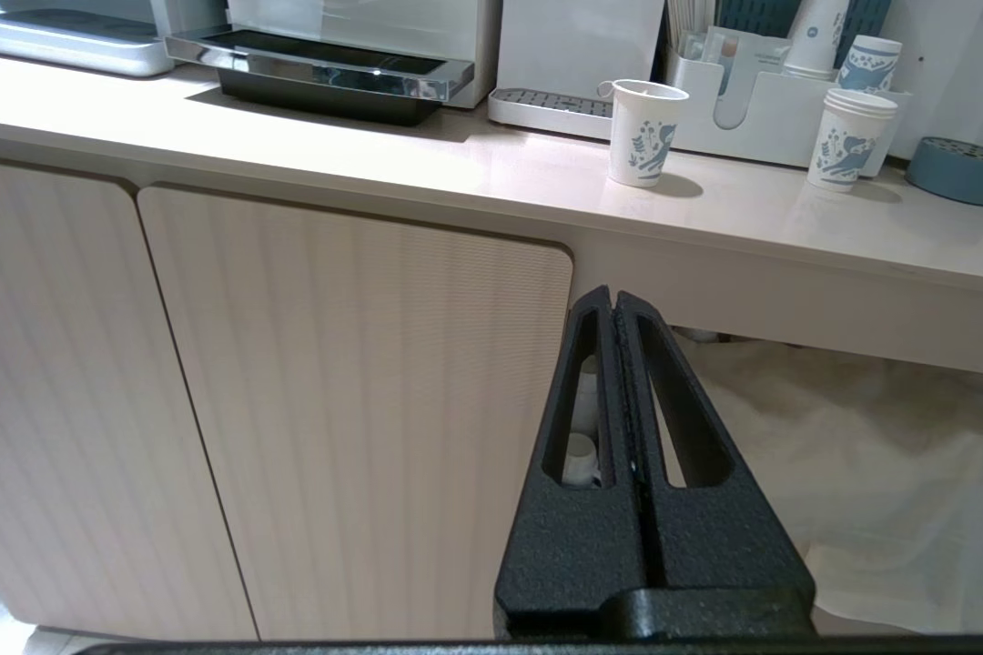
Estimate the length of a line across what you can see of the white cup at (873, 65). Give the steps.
Actual span ≈ 5.5 cm
Endpoints: (846, 57), (893, 71)
Span in the image = √((893 − 846)² + (71 − 57)²) = 49 px
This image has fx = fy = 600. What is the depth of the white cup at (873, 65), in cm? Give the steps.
Distance = focal length × actual span / span in the image = 600 × 5.5 / 49 = 67.3 cm
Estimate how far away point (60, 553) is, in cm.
85.6
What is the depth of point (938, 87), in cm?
75.4
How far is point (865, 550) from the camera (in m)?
0.828
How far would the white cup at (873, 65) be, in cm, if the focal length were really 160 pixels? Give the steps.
Distance = focal length × actual span / span in the image = 160 × 5.5 / 49 = 18.0 cm
